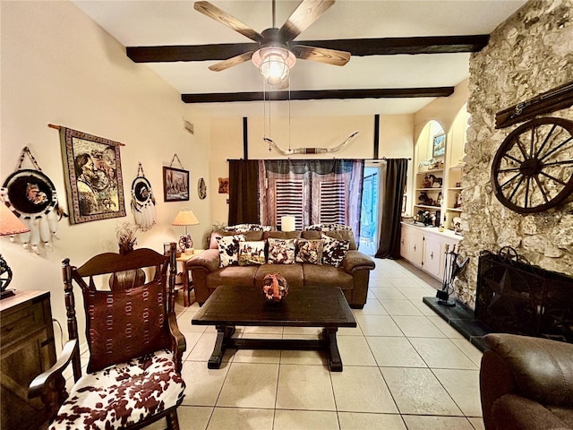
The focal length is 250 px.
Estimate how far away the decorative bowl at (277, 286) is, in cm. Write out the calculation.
Edge pixels: (275, 273), (275, 303)
Real size ≈ 24.6 cm
Apparent size = 303 − 273 = 30 px
Distance from the camera = focal length × real size ÷ apparent size = 250 × 24.6 ÷ 30 = 205.0 cm
